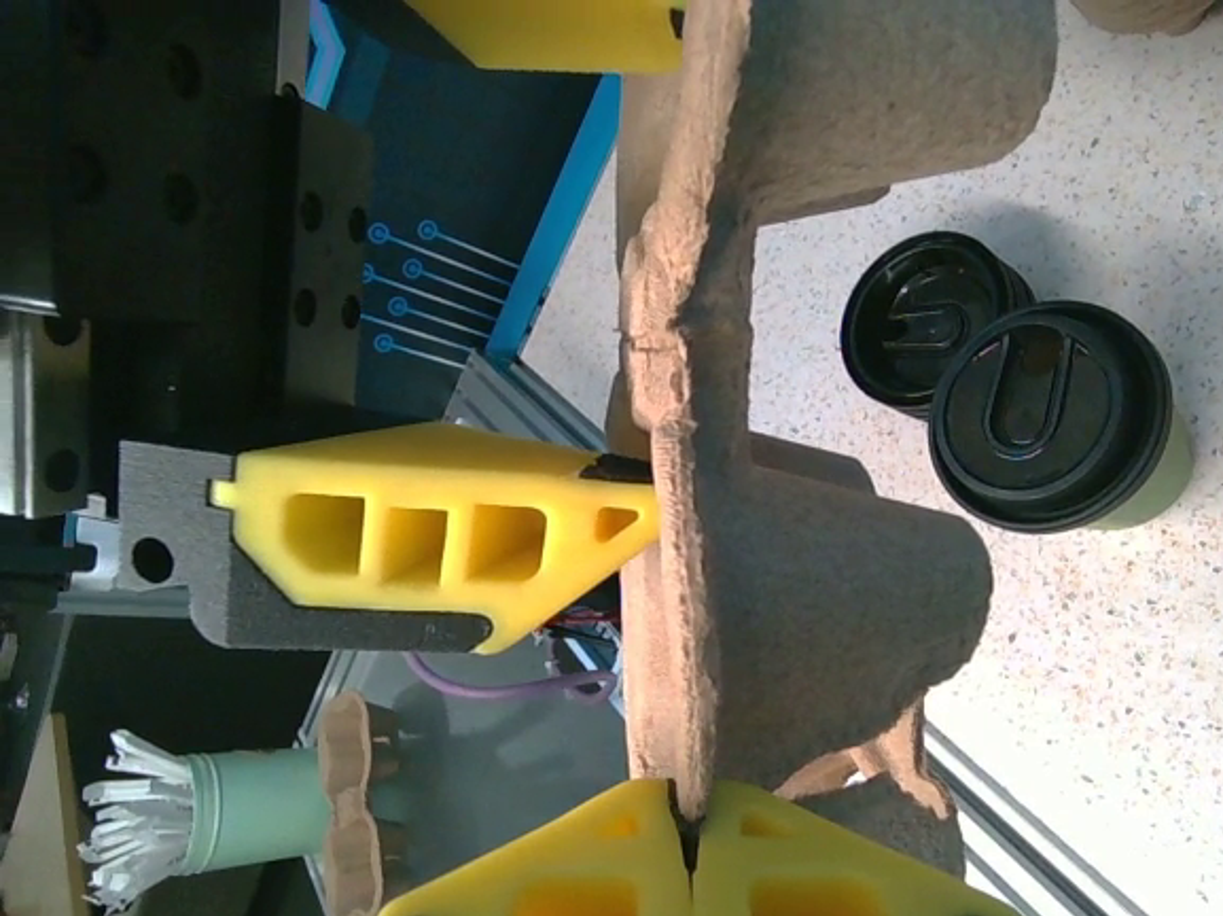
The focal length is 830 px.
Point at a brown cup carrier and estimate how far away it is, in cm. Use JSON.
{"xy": [365, 874], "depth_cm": 75.5}
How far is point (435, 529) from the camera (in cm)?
11.3
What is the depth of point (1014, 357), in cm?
31.1
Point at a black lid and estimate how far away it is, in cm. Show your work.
Location: (1052, 412)
Edge pixels: (1051, 302), (1051, 531)
Size in the image = 531 - 302 = 229 px
Physical size ≈ 8.6 cm
Depth = focal length * physical size / size in the image = 830 * 8.6 / 229 = 31.2 cm
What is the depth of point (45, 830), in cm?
173.0
